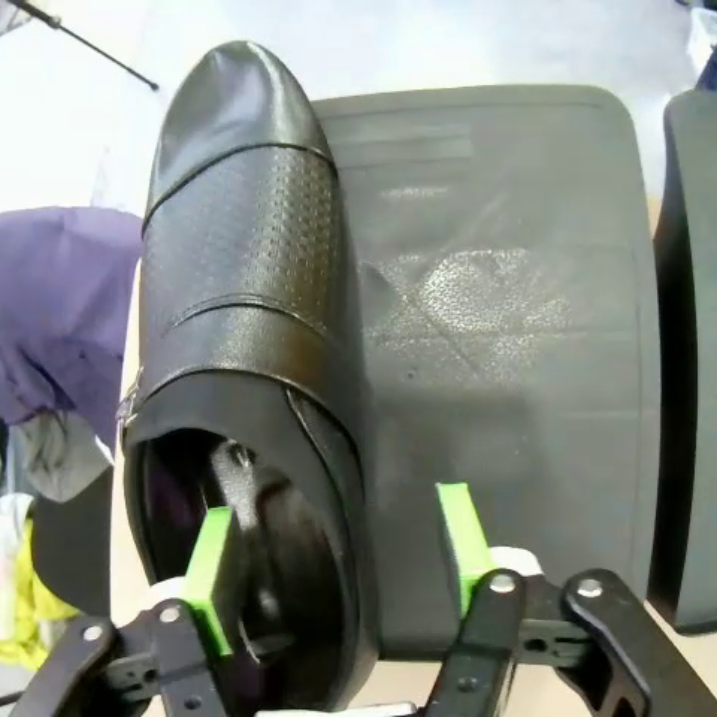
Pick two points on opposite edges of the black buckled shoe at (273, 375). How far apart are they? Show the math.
Actual size ~ 7.0 cm
Edge pixels: (136, 383), (363, 371)
Size in the image = sqrt((363 - 136)**2 + (383 - 371)**2) = 227 px
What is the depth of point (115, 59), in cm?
158.2
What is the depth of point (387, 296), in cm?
21.9
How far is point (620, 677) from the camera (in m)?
0.069
